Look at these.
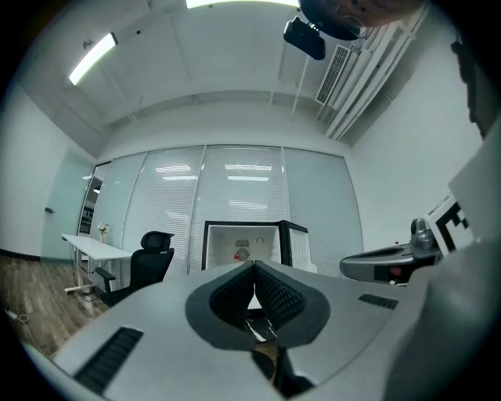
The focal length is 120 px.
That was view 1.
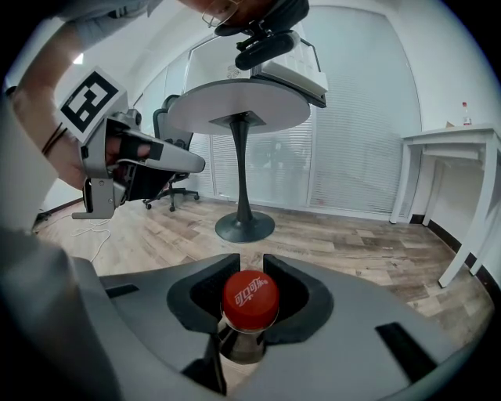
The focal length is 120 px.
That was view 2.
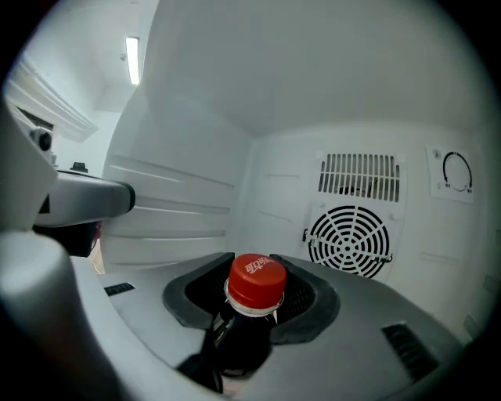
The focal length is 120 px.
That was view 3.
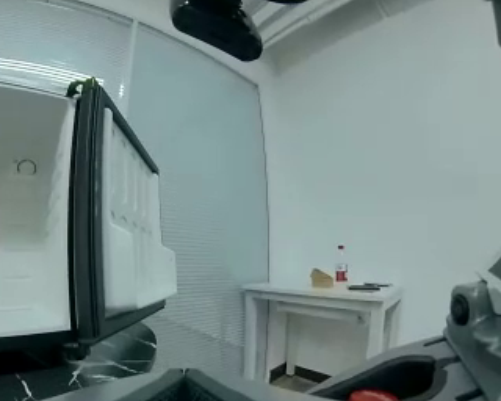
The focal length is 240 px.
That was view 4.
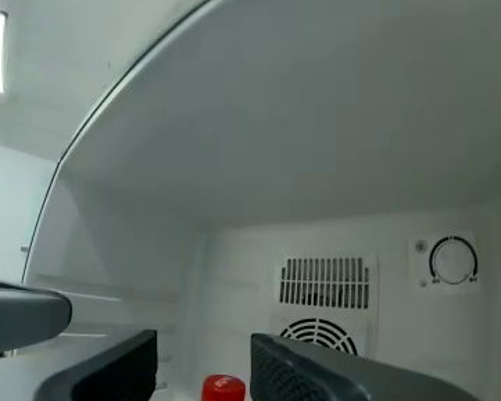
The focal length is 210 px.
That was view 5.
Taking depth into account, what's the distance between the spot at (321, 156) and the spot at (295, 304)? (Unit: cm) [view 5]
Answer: approximately 14.3 centimeters
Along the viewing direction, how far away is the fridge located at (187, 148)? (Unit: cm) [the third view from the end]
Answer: approximately 15.3 centimeters
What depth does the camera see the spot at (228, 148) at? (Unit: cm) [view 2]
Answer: approximately 111.0 centimeters
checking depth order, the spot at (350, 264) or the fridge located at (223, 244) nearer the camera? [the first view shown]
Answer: the spot at (350, 264)
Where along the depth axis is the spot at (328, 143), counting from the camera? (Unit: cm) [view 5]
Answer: approximately 11.8 centimeters
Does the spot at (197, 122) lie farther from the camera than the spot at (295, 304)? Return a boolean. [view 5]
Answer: false
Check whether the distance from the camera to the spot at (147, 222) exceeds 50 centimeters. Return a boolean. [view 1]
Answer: true
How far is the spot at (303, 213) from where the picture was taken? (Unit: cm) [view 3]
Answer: approximately 15.2 centimeters
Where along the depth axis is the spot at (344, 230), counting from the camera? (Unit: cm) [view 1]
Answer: approximately 122.8 centimeters
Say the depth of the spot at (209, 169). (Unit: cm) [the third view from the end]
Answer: approximately 18.2 centimeters
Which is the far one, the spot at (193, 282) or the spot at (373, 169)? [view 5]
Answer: the spot at (193, 282)
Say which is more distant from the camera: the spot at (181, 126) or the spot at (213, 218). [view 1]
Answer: the spot at (181, 126)
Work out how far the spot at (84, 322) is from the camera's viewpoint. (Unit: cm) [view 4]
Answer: approximately 23.8 centimeters
